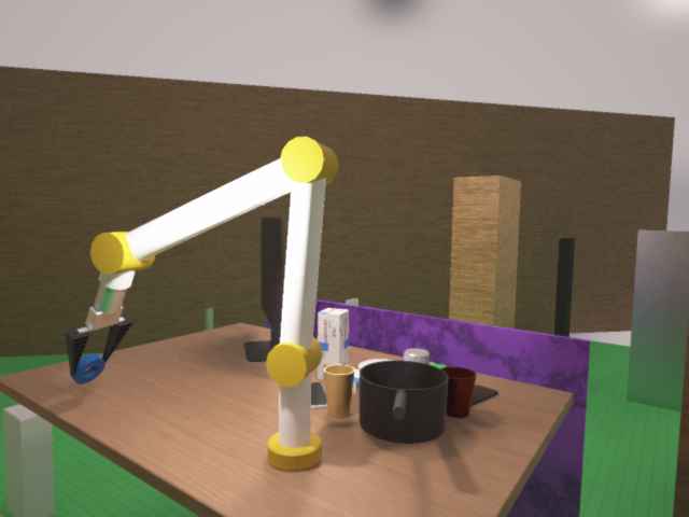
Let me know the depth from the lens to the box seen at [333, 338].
1.29 m
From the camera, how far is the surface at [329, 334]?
1.30 m
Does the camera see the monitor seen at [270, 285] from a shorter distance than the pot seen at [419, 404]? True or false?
False
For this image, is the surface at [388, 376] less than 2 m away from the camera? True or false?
True
